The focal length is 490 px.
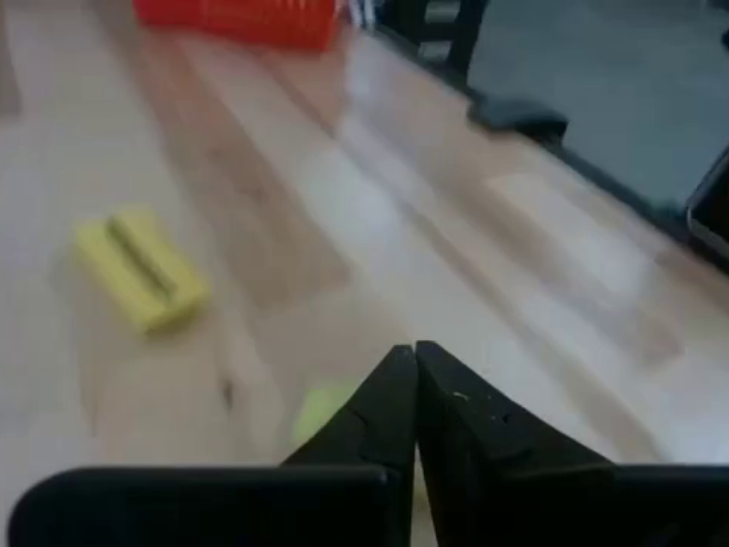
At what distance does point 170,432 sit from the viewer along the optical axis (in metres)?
0.126

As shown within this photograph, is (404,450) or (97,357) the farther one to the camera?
(97,357)

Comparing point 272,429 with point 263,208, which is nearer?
point 272,429

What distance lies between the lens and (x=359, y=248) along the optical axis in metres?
0.189

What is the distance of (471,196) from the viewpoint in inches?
8.89

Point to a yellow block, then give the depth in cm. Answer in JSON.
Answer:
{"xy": [143, 272], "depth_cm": 15.0}

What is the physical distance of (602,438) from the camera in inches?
5.50

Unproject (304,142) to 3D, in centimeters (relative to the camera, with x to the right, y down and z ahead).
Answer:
(-3.0, -6.5, 24.4)

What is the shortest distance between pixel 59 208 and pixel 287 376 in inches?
4.48

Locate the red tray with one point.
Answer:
(240, 18)

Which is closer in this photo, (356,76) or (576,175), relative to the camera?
(576,175)

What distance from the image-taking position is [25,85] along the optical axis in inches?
9.91

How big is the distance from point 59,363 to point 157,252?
1.65 inches

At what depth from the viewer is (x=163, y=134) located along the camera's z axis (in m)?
0.233

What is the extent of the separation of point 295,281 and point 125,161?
103 mm

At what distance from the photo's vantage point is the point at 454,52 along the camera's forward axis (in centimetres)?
59.0

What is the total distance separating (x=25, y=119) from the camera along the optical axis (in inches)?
8.94

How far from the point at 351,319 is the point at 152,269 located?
0.064 m

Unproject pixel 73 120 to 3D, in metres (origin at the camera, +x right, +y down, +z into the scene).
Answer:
(-0.136, -0.072, 0.232)
